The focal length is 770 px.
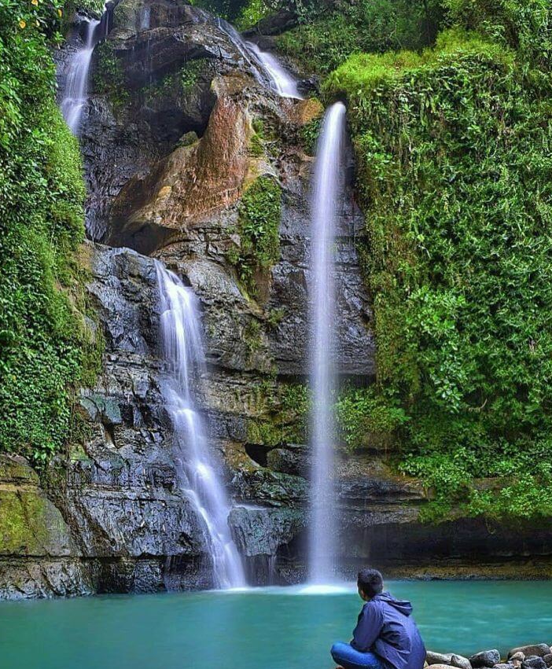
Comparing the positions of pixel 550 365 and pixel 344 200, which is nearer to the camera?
pixel 550 365

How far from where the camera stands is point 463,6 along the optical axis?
1925cm

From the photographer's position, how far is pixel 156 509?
40.9 ft

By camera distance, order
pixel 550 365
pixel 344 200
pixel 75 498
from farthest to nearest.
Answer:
pixel 344 200 > pixel 550 365 > pixel 75 498

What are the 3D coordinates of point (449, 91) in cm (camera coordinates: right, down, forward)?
(393, -551, 1748)

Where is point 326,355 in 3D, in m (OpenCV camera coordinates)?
(1.07, 0.45, 16.34)

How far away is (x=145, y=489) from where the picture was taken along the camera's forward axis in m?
12.6

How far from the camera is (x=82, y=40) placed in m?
23.3

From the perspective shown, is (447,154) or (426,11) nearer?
(447,154)

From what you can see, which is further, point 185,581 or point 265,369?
point 265,369

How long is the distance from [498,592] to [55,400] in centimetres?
781

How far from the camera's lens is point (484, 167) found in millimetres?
16825

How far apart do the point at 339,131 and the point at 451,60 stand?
3.05 m

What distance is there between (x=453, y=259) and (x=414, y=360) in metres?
2.41

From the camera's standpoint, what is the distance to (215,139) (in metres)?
19.2

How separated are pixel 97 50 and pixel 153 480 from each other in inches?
576

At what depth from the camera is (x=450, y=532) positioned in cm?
1410

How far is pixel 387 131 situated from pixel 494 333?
5.42 m

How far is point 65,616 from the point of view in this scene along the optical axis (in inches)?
375

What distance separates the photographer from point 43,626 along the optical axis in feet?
28.8

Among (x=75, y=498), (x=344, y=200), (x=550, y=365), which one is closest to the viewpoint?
(x=75, y=498)

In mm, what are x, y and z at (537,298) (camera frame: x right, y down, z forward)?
(5345, -741, 15838)

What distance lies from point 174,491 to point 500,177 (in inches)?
382
